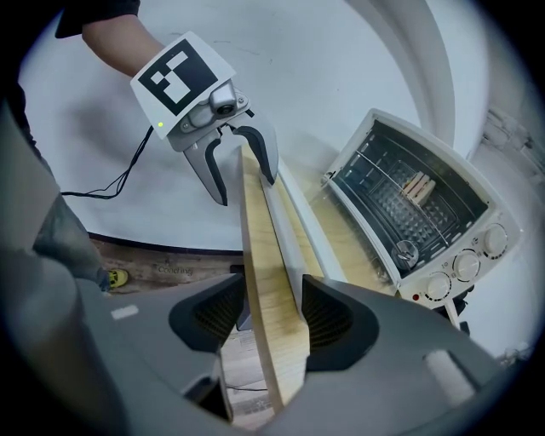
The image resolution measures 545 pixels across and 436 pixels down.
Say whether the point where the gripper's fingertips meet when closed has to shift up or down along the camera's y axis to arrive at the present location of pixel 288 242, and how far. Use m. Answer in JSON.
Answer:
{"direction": "up", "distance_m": 0.021}

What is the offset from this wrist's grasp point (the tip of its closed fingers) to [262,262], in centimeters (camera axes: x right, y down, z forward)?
(-0.5, 0.0, 2.8)

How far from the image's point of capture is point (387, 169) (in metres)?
0.375

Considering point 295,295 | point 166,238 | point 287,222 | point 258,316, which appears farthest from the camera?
point 166,238

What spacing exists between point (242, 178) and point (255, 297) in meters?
0.203

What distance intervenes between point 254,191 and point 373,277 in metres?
0.275

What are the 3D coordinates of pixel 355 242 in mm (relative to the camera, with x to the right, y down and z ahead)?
(176, 61, 247)

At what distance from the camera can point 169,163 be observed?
349mm

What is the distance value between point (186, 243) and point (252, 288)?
0.743 m

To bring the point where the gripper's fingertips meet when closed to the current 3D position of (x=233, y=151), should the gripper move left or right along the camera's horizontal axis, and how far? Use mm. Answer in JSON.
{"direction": "left", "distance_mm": 123}

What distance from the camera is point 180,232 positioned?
23.41 inches

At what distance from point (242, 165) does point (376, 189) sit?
508 mm

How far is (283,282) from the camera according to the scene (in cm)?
12.7

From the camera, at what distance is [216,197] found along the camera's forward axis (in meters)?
0.159

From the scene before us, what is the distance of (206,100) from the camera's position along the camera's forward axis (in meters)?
0.097

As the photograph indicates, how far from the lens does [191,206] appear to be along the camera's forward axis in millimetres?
497

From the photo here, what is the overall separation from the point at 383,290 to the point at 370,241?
0.342 feet

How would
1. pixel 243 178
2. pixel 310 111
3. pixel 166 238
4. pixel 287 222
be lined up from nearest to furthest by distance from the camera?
1. pixel 287 222
2. pixel 243 178
3. pixel 310 111
4. pixel 166 238

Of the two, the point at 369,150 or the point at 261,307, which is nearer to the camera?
the point at 261,307

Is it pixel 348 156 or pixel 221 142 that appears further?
pixel 221 142

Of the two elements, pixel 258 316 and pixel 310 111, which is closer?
pixel 258 316

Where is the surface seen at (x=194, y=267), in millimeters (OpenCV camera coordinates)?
(-492, 337, 695)

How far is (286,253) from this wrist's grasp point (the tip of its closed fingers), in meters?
0.041

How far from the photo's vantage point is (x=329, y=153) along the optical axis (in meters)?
0.468

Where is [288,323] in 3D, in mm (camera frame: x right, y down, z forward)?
(14, 102, 99)

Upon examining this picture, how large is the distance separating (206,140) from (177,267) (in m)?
0.843

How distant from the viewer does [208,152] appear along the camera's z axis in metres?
0.136
